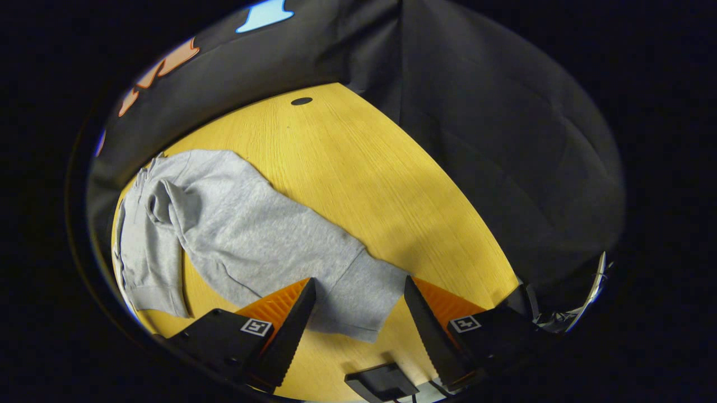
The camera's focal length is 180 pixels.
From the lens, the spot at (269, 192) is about 8 in away.
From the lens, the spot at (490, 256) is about 6 in away.
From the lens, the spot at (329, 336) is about 5 in away.
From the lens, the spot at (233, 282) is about 6 in away.
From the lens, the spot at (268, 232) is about 7 in away.
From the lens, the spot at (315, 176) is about 9 in away.
